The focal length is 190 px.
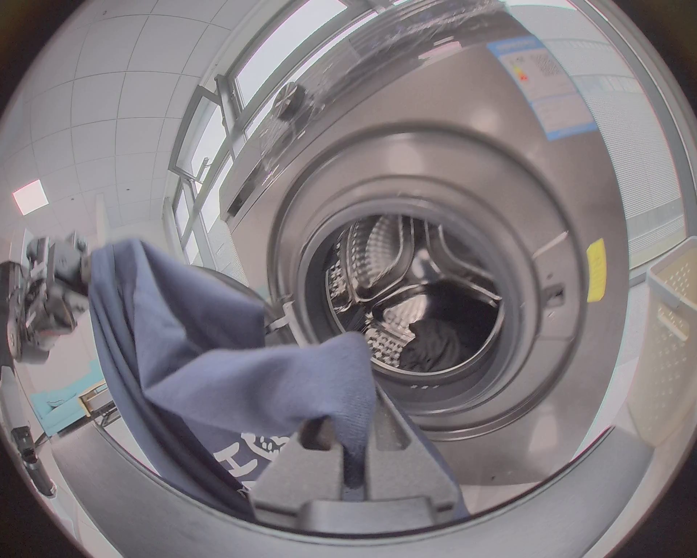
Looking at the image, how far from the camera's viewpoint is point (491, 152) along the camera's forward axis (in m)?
0.120

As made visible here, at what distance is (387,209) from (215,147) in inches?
94.75

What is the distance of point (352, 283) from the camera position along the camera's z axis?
0.622 m

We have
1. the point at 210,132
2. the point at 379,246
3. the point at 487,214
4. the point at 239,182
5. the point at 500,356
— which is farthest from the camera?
the point at 210,132

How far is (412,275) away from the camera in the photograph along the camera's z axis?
1.604ft

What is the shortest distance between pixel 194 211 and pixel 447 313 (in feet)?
10.756

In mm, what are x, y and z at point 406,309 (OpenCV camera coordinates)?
(165, 92, 536)

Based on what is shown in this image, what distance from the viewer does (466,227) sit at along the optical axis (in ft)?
0.504

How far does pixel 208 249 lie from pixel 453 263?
9.613 ft

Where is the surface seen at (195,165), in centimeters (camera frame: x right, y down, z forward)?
(-215.4, -157.5, 192.2)

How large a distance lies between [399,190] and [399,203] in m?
0.014

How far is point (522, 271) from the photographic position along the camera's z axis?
0.453 feet

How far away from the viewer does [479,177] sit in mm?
136

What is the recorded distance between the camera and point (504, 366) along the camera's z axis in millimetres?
163

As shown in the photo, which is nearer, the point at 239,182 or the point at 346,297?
the point at 239,182

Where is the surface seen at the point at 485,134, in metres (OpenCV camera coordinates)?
(0.117, -0.124, 0.115)

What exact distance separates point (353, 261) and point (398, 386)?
38.2 centimetres

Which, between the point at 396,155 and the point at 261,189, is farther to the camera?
the point at 261,189

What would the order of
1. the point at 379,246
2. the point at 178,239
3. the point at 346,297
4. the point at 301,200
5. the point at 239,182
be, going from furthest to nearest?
the point at 178,239 > the point at 346,297 > the point at 379,246 > the point at 239,182 > the point at 301,200

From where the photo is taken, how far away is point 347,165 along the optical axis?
0.198 meters

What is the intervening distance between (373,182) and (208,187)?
2.629 m

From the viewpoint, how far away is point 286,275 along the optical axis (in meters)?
0.320

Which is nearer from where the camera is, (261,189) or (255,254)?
(261,189)
